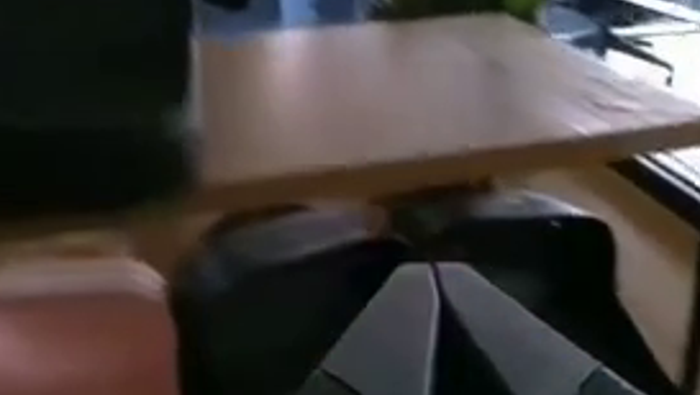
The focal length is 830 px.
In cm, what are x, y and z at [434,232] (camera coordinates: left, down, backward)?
(-4.0, 1.6, -39.5)

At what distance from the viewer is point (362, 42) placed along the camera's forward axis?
0.430 metres

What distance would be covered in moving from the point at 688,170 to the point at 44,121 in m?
0.506

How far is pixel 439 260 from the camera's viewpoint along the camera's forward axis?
1.310 ft

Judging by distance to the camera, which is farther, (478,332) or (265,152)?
(265,152)

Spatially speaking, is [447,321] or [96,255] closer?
[447,321]

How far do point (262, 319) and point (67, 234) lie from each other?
0.156 m

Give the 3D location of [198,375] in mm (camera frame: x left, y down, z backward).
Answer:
(68, 80, -379)

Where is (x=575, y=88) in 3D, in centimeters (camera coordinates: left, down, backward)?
(-9.6, -4.6, -35.1)

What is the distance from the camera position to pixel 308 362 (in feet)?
1.225

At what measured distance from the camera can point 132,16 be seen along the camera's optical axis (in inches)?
11.58

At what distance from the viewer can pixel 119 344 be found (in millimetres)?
376

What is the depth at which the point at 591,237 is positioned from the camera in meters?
0.411

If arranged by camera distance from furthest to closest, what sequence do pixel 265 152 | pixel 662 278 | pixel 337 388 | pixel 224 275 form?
pixel 662 278, pixel 224 275, pixel 265 152, pixel 337 388

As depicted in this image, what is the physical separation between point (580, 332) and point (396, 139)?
0.158m

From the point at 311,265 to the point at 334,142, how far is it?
4.61 inches

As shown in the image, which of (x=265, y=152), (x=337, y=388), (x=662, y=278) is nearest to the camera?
(x=337, y=388)

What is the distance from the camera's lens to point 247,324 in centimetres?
38.5

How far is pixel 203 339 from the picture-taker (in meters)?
0.380

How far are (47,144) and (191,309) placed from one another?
0.594ft

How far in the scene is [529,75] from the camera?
0.368 m

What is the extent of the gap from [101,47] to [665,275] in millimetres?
368
